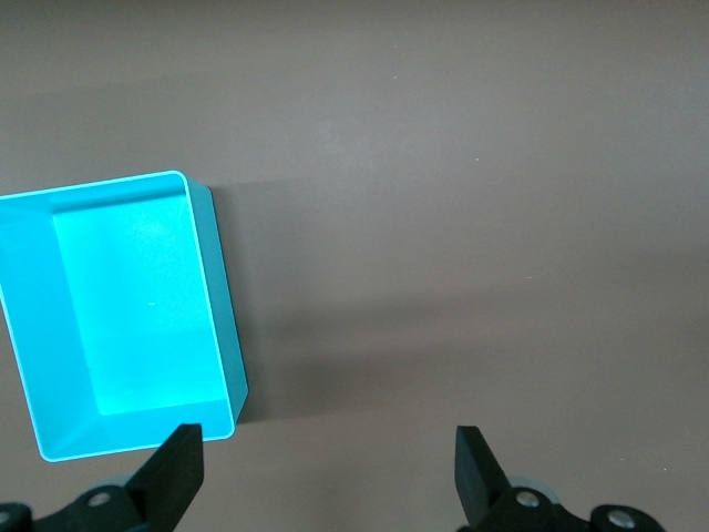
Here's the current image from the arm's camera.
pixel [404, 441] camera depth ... 24.3 inches
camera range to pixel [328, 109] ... 22.0 inches
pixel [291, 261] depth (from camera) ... 23.0 inches
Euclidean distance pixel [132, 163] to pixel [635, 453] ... 32.1 inches
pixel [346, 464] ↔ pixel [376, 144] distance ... 17.9 inches
